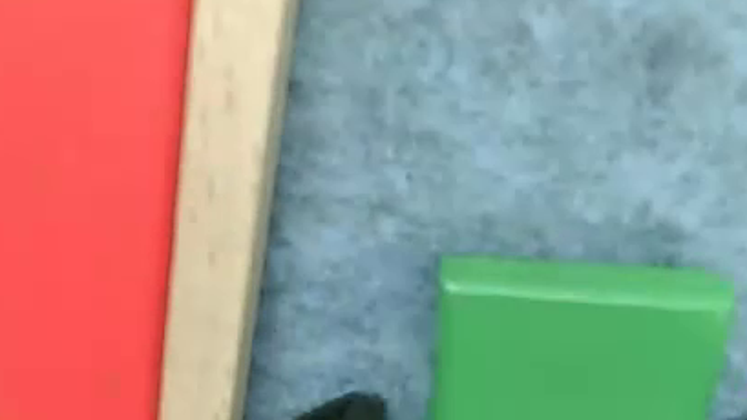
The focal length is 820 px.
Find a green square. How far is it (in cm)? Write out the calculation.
Position in the image: (581, 369)
Endpoints: (437, 381), (711, 398)
Apparent size = √((711 - 437)² + (398 - 381)²) = 275 px
Physical size ≈ 3.4 cm
Depth = focal length · physical size / apparent size = 820 · 3.4 / 275 = 10.1 cm
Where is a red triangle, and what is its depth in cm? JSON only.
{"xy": [4, 159], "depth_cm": 9.3}
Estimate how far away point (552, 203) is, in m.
0.103
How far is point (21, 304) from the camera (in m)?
0.100
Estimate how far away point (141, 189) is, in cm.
9.4
